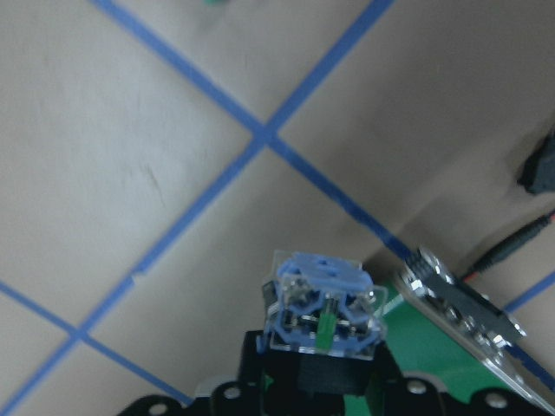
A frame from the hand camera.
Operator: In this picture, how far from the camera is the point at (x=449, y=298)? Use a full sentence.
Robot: Along the camera's viewing axis, the point at (x=449, y=298) is 24cm out.
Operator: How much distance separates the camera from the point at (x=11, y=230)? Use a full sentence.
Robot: The camera sees the point at (x=11, y=230) at a depth of 30cm.
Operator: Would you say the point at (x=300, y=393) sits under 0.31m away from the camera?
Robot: yep
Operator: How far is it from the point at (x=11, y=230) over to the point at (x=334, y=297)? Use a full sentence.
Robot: The point at (x=334, y=297) lies at a distance from the point at (x=11, y=230) of about 28cm.
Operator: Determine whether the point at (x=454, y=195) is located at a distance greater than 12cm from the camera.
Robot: yep
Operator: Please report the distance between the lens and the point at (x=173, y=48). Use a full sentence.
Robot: Seen from the camera, the point at (x=173, y=48) lies at a depth of 24cm.
